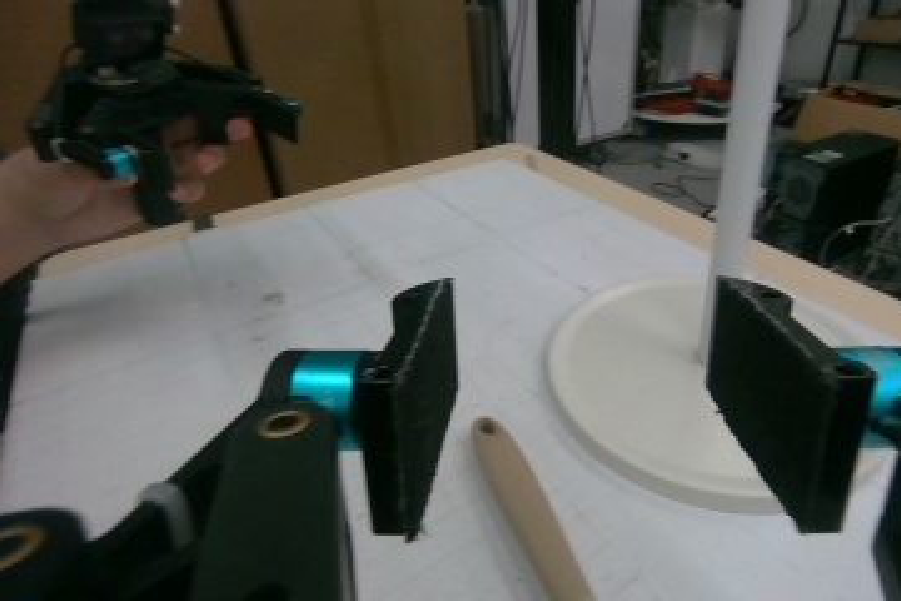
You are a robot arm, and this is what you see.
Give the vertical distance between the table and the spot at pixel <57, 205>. 10.2 cm
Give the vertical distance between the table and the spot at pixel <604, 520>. 0.0 cm
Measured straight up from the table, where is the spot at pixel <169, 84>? 16.9 cm
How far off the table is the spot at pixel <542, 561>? 1.5 cm
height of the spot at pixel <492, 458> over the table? 1.7 cm
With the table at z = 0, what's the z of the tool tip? 16.2 cm
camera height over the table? 22.7 cm
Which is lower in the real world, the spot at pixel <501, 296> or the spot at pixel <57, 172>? the spot at pixel <501, 296>
